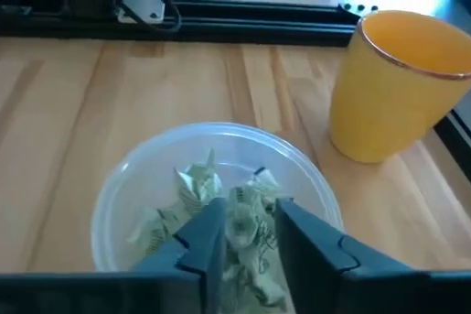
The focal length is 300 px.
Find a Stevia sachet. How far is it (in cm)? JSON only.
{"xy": [240, 224], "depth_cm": 13.4}
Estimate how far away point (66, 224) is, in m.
0.208
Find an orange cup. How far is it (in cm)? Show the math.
Position in the image: (400, 87)
Edges: (341, 62), (445, 114)
Size in pixels = √((445 − 341)² + (114 − 62)²) = 116 px
True size ≈ 8.0 cm
Distance from the camera = focal length × true size / size in pixels = 300 × 8.0 / 116 = 20.7 cm
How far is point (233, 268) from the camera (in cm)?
12.4
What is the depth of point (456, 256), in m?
0.218
